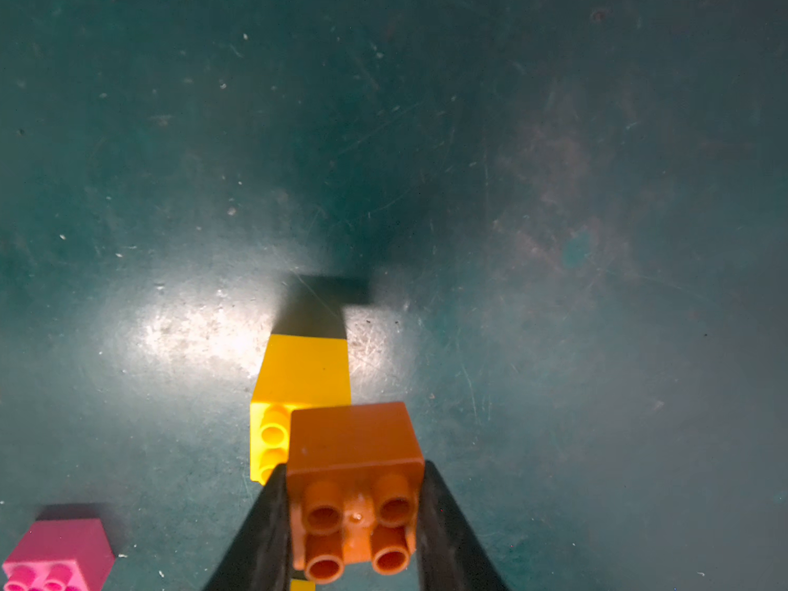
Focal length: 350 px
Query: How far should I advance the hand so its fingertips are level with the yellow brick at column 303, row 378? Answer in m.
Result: It's 0.034 m.
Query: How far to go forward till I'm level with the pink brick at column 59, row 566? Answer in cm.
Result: Roughly 2.8 cm ahead of the tips.
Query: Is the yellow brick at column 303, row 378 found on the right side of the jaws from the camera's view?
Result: no
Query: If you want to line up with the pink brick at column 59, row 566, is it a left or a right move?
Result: The pink brick at column 59, row 566? left.
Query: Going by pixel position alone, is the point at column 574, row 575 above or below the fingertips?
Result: The point at column 574, row 575 appears below the fingertips in the image.
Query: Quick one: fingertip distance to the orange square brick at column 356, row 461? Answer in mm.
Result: It's 27 mm.
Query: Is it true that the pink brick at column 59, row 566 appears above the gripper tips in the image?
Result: No.
